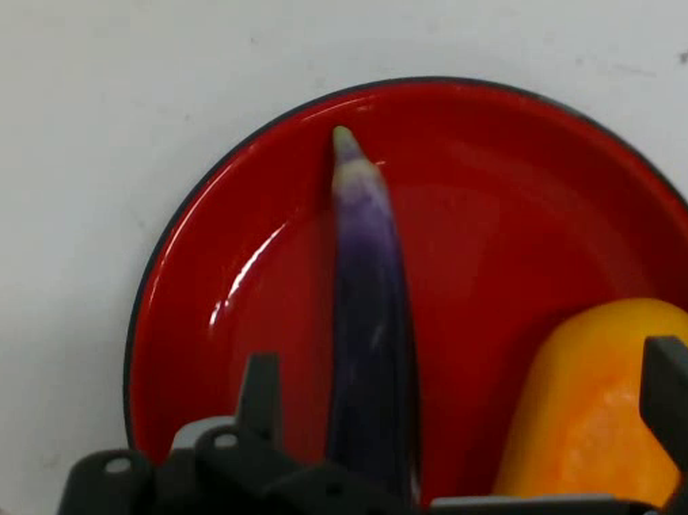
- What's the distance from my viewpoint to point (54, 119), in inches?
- The range from the camera to point (54, 119) is 14.6 inches.
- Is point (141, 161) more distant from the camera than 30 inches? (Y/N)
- N.
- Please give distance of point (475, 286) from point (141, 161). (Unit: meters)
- A straight line from point (475, 286) to point (141, 161) would be 0.155 meters long.
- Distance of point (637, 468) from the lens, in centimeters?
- The distance from the camera to point (637, 468) is 29.0 centimeters.
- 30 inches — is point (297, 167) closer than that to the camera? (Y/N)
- Y.
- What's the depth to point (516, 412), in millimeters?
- From the lens, point (516, 412) is about 319 millimeters away.
